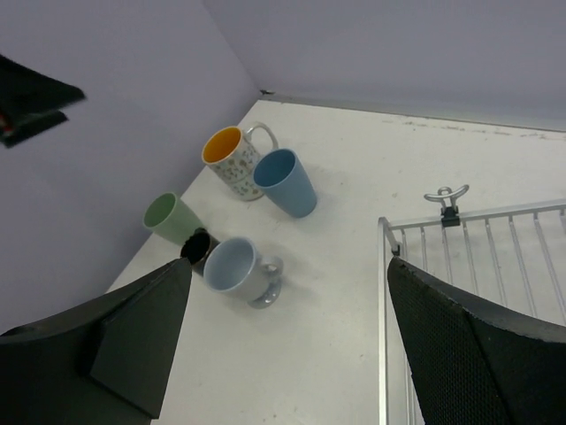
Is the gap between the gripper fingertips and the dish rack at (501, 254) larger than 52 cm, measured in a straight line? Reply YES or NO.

NO.

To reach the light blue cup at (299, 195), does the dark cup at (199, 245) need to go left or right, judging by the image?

Right.

